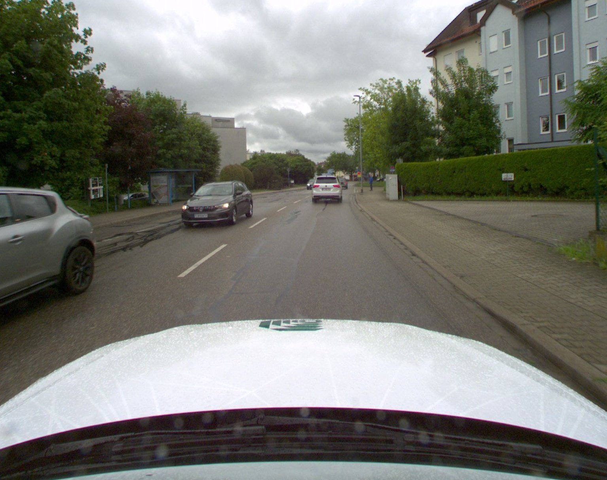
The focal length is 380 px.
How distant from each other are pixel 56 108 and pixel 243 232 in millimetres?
7294

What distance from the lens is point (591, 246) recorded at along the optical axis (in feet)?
20.2

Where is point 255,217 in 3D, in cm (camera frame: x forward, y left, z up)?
(1503, 188, 89)

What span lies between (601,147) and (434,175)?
15.2m

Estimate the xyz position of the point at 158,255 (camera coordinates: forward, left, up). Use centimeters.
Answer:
(788, 297, -29)

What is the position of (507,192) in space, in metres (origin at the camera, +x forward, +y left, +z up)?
(17.87, -9.30, 2.19)

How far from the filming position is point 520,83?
1113 inches

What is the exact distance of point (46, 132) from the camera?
11688 mm

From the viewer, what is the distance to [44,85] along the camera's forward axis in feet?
36.4

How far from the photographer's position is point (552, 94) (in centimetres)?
2709

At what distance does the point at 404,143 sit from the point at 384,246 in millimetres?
23431

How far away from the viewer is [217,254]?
26.0 feet

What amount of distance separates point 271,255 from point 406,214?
8.47m

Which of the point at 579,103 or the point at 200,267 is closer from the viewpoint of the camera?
the point at 200,267

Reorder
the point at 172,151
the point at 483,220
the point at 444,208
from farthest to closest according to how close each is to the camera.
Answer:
the point at 172,151 > the point at 444,208 > the point at 483,220

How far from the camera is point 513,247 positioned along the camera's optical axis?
295 inches

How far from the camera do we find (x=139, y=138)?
2109 centimetres

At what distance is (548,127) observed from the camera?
30.1 m

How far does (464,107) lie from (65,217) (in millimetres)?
25761

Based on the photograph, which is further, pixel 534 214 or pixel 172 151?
pixel 172 151

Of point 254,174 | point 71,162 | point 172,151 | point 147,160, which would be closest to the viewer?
point 71,162

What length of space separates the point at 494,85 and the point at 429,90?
816 centimetres

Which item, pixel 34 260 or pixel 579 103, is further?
pixel 579 103
